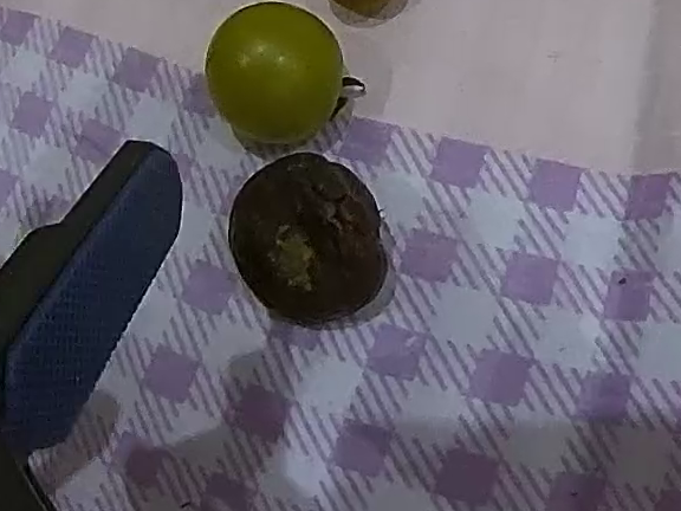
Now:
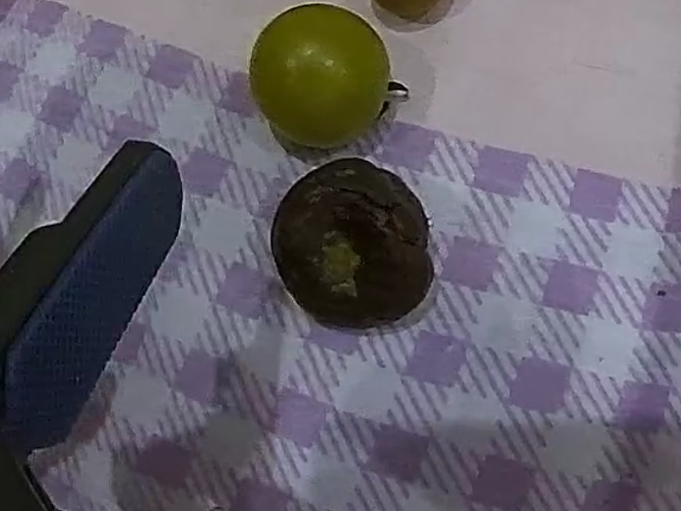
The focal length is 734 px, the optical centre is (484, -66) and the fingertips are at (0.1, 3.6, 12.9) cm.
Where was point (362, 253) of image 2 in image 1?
[315, 247]
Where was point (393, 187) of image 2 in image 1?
[343, 180]
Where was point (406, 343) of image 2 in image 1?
[365, 337]
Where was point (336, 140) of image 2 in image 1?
[293, 136]
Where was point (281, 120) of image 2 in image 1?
[237, 118]
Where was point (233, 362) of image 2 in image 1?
[199, 359]
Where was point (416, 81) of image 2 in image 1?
[373, 76]
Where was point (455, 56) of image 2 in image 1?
[412, 50]
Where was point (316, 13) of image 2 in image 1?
[269, 11]
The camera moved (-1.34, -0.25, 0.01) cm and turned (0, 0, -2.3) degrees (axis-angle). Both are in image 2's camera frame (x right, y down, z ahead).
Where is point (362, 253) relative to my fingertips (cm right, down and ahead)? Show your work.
Match in image 1: (315, 247)
Lens distortion: too large to triangulate
Depth by eye ≈ 14.9 cm
Right of the camera ≈ -2.7 cm
Down from the camera ≈ 7.0 cm
Offset = (right, down, depth) - fingertips = (-2.7, 7.0, 14.9) - (0.1, 3.6, 12.9) = (-2.8, 3.4, 2.0) cm
If I closed now, would that point be between the fingertips? no
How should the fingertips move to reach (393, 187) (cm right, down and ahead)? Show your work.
Match in image 1: (343, 180)
Lens distortion: significant, but it mostly cancels in the depth
Corrected for the turn = (343, 180) rotated by (0, 0, 2.3) degrees = (333, 174)
Shift in x = 333 - 393 = -60 px
Pixels from centre = 333 - 484 = -151 px
Depth = (focal length × move right - pixels from centre × move ahead) / shift = (734 × (-1.34) - (-151) × 0.01) / (-60) = (-983.56 - (-1.51)) / (-60) = -982.05 / (-60) = 16.4 cm
Right of the camera ≈ -2.1 cm
Down from the camera ≈ 5.9 cm
Offset = (right, down, depth) - fingertips = (-2.1, 5.9, 16.4) - (0.1, 3.6, 12.9) = (-2.2, 2.3, 3.5) cm
If I closed now, would that point be between the fingertips? no
